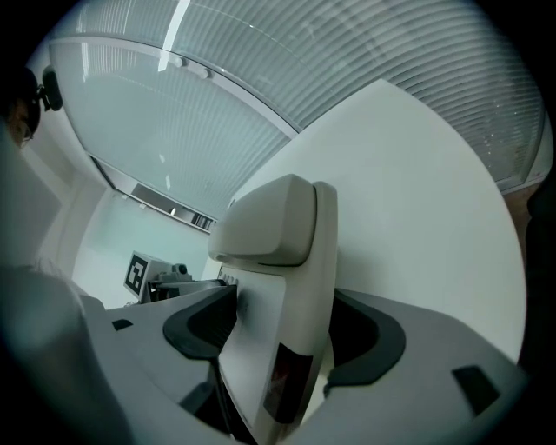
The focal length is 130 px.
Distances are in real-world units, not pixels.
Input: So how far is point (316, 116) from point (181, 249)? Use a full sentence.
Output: A straight line from point (316, 116) to point (181, 249) would be 207.0 cm long.
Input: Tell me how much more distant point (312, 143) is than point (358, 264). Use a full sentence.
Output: The offset in depth of point (312, 143) relative to point (358, 264) is 15.1 cm.
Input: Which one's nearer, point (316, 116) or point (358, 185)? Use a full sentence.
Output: Measured from the camera, the closer of point (316, 116) and point (358, 185) is point (358, 185).
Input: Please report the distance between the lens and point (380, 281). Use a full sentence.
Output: From the look of it, point (380, 281) is 8.3 cm from the camera.
